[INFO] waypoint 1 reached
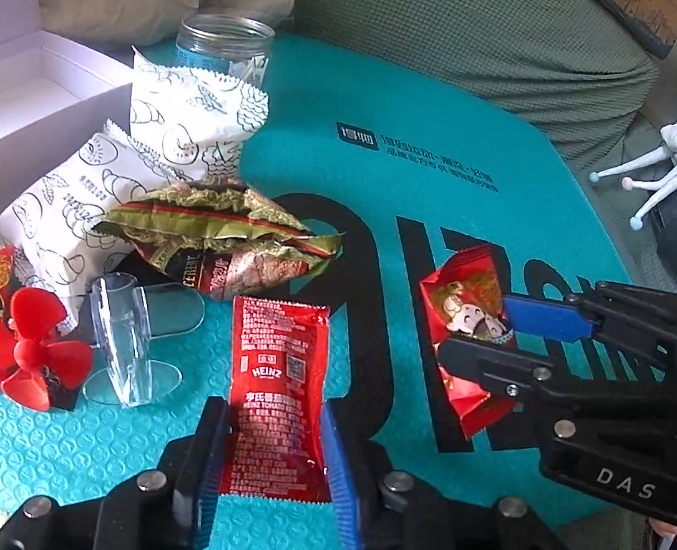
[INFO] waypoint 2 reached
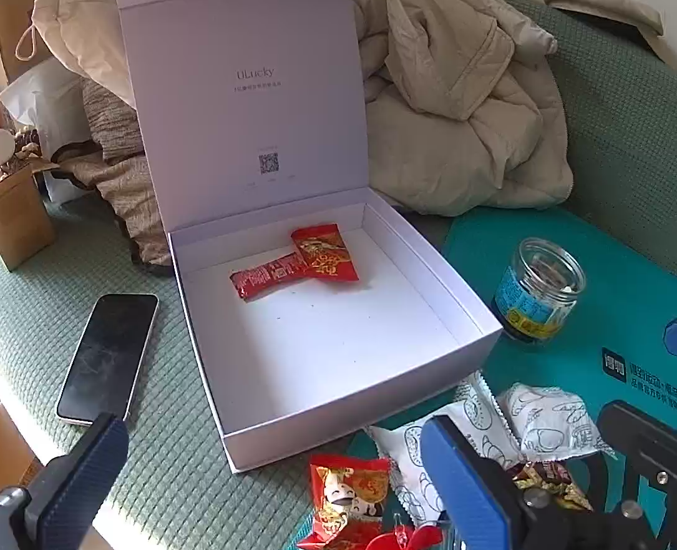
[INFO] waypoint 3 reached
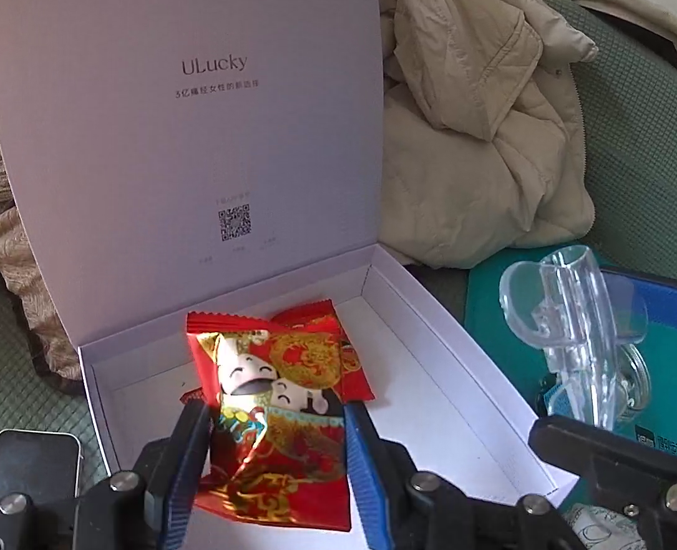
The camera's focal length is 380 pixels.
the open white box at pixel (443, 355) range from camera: 258mm
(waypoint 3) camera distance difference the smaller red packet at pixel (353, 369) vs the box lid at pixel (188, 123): 77mm
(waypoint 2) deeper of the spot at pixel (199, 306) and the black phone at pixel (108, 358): The spot at pixel (199, 306)
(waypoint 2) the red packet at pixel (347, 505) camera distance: 201mm
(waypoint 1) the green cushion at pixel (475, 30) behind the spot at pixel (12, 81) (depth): 270mm
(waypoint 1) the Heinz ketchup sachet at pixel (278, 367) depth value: 121mm
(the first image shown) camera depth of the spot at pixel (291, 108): 343mm
